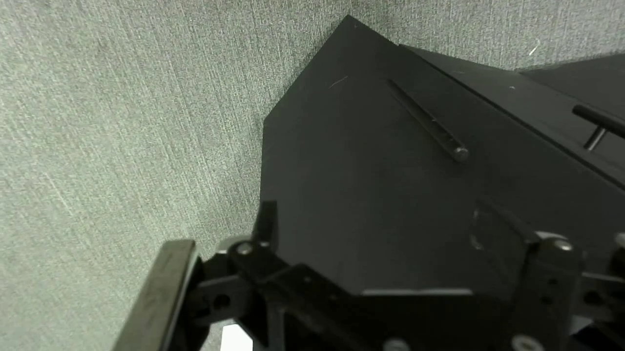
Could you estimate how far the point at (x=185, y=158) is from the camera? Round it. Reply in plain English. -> Looking through the camera, the point at (x=185, y=158) is about 100 cm away.
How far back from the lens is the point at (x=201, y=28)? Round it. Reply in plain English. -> By my estimate, the point at (x=201, y=28) is 83 cm from the camera.
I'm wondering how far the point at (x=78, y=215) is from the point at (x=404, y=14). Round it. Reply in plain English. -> Measured in 3D, the distance from the point at (x=404, y=14) to the point at (x=78, y=215) is 107 cm.
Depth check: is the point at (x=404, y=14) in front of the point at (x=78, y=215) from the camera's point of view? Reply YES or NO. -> YES
